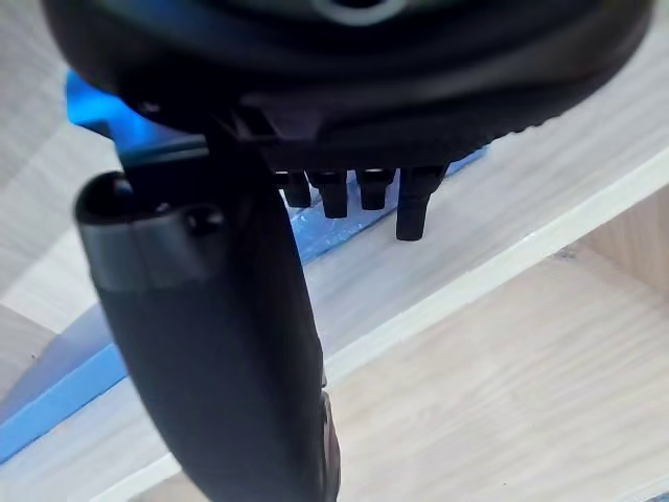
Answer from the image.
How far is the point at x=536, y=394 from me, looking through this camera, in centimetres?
approximately 32.3 centimetres
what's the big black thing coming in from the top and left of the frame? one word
gripper
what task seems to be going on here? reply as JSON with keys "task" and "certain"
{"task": "possibly reaching toward a blue item on a pale shelf", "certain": false}
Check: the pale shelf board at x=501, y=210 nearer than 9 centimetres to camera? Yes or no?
no
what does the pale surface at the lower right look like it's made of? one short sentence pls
It looks like light wood or a wood-effect laminate.
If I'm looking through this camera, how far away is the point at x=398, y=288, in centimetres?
approximately 12.9 centimetres
